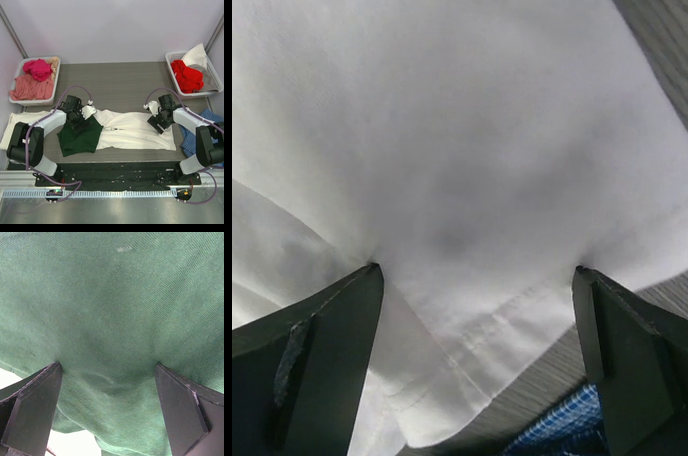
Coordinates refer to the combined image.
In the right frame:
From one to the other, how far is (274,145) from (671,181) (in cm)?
13.2

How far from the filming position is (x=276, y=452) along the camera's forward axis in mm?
80

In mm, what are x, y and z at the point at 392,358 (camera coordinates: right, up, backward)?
(-27, -53, -171)

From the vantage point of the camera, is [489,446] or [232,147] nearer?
[232,147]

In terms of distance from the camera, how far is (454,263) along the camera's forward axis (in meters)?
0.151

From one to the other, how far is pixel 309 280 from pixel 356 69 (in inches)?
2.91

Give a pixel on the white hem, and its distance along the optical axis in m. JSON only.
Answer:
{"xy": [481, 337], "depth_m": 0.172}

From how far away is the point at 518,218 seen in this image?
145 mm

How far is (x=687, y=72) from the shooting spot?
12.7 cm

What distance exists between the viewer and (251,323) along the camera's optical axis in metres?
0.094

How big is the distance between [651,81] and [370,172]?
9.3 centimetres

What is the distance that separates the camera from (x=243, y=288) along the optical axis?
0.147m

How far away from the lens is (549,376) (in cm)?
20.6

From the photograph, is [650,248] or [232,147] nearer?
[232,147]

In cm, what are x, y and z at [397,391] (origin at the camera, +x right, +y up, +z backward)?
(-2.7, -7.0, -17.9)

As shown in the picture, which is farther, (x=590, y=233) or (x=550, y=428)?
(x=550, y=428)

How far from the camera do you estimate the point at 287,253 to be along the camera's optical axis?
0.473 ft

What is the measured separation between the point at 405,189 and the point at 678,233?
4.04 inches
